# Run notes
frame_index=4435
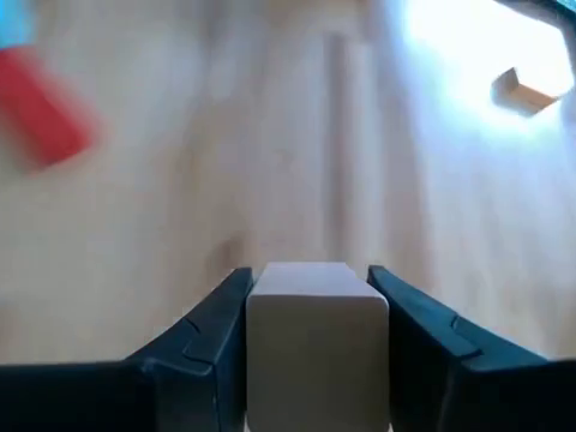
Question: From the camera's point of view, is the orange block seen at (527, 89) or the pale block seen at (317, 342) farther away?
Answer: The orange block.

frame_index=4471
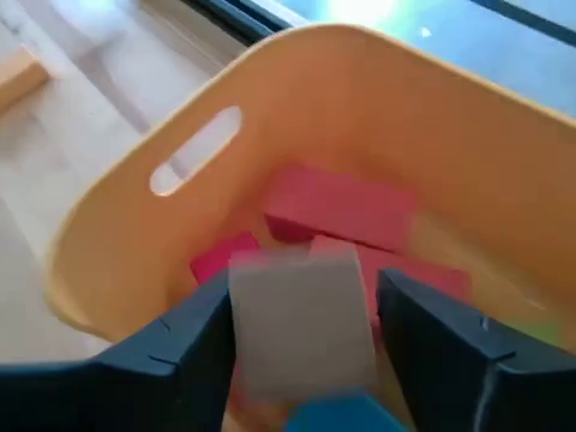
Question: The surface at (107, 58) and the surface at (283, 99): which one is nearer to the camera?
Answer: The surface at (283, 99).

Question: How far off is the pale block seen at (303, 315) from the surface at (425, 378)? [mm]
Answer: Approx. 28 millimeters.

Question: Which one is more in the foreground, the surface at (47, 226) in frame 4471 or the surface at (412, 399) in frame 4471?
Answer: The surface at (412, 399) in frame 4471.

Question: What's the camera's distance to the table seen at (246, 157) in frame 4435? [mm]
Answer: Approx. 248 millimeters.

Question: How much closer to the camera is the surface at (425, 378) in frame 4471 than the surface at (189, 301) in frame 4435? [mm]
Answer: 121 millimeters.

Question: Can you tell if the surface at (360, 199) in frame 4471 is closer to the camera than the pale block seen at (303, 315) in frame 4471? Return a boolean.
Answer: False

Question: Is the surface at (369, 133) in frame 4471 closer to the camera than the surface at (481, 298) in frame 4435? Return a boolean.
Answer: True

